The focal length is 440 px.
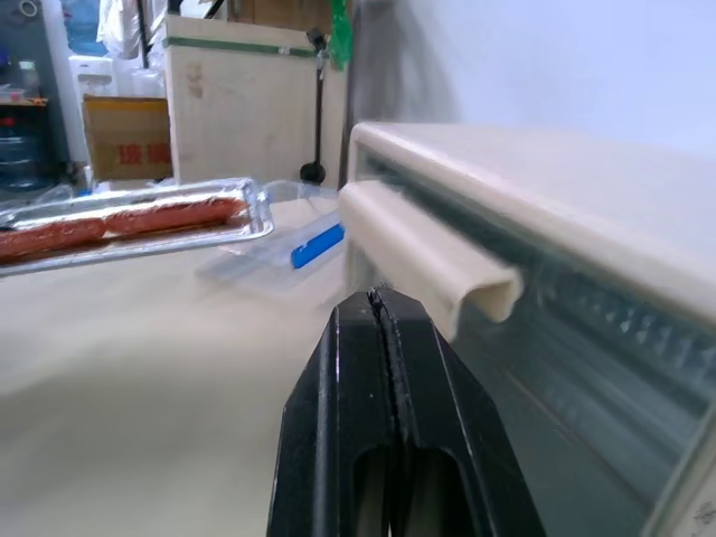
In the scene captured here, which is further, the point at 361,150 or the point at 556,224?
the point at 361,150

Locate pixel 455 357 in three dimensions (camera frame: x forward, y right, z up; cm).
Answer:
(7.2, 1.7, -1.4)

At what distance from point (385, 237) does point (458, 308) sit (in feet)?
0.21

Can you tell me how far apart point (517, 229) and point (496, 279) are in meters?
0.03

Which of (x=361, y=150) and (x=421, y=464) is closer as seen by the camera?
(x=421, y=464)

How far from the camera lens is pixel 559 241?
0.494 ft

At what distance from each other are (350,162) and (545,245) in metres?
0.17

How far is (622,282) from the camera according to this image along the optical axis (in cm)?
13.2

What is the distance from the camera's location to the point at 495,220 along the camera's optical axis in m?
0.19

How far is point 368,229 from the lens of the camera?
0.22 m

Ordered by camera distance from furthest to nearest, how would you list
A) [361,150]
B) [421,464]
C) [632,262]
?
[361,150], [632,262], [421,464]

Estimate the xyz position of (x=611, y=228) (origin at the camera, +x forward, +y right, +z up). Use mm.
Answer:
(137, 81, 12)

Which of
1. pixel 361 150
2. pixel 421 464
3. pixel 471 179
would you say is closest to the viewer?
pixel 421 464

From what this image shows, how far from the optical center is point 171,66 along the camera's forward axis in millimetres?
1002

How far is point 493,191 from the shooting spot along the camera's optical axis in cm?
17.8

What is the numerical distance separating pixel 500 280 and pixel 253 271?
0.40 meters

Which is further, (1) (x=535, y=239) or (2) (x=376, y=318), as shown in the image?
(1) (x=535, y=239)

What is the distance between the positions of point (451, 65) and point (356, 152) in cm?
69.0

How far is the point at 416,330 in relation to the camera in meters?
0.07

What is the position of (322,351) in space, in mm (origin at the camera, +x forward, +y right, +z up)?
(75, -5, -14)

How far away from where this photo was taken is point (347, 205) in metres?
0.25

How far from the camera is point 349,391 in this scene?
0.211ft

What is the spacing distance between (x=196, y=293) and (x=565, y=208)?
396 millimetres
